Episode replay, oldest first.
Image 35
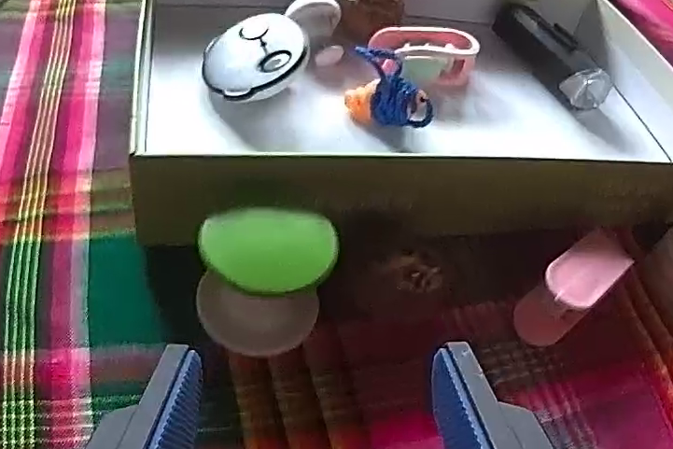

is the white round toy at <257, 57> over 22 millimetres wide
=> yes
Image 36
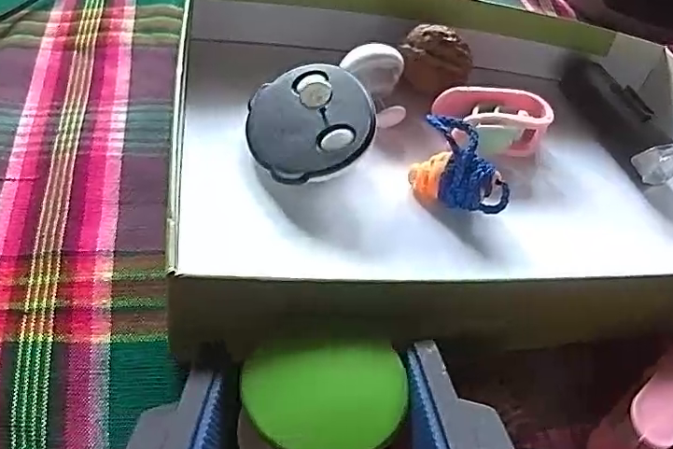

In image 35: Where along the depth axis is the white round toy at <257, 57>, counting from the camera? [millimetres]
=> roughly 203 millimetres
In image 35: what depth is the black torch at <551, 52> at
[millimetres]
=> roughly 252 millimetres
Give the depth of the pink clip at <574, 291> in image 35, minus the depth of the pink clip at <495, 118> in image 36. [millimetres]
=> -51 millimetres
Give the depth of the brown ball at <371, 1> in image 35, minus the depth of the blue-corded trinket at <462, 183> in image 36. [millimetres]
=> 61 millimetres
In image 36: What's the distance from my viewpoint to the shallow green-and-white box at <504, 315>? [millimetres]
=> roughly 135 millimetres
